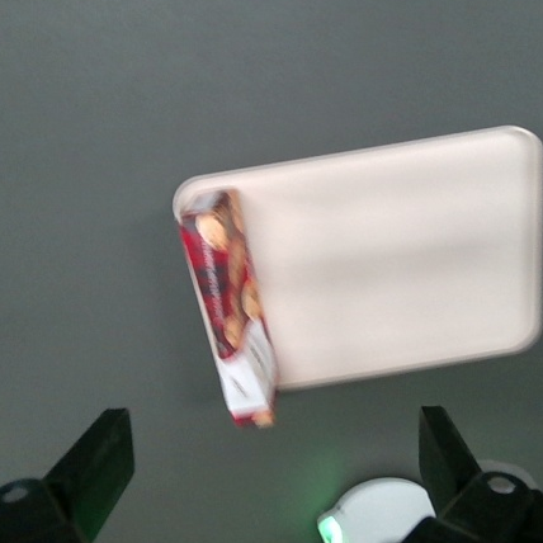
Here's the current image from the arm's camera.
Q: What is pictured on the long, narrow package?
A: Round, golden-brown food pieces
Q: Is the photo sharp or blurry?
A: The photo is somewhat blurry, as if the camera was moving.
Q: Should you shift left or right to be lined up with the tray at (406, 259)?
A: right
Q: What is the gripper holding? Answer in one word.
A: Nothing
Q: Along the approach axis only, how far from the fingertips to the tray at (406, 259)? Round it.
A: approx. 14 inches
